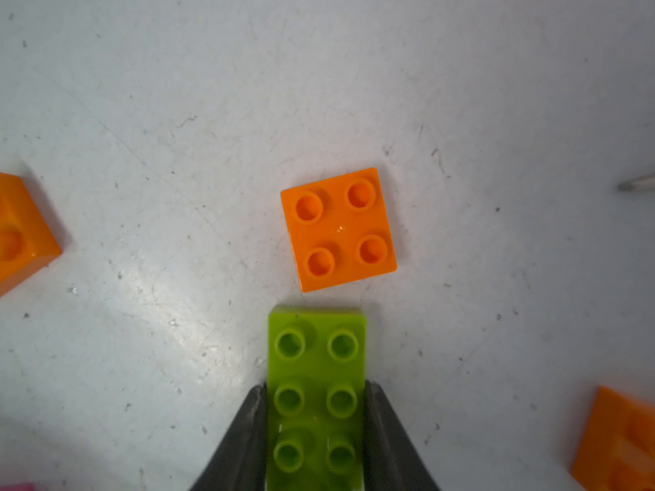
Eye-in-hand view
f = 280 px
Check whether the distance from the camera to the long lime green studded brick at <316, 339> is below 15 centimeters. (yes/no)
yes
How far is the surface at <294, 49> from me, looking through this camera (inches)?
approx. 3.8 inches
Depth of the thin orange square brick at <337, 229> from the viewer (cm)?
approx. 8.8 centimeters
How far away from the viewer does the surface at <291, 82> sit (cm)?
approx. 9.6 centimeters
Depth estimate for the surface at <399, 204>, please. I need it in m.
approx. 0.097 meters
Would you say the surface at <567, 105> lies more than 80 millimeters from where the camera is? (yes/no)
yes
